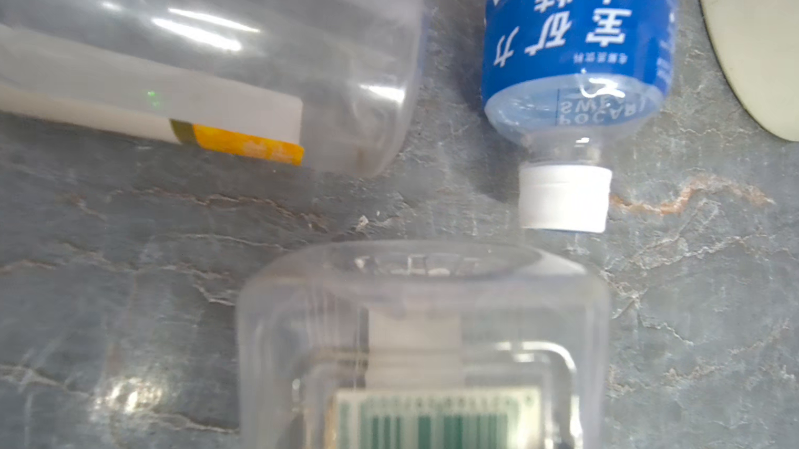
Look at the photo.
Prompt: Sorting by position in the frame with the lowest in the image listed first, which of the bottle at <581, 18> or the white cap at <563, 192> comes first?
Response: The white cap.

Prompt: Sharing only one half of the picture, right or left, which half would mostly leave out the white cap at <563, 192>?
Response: Left.

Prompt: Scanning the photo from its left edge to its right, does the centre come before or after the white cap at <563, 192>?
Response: Before.

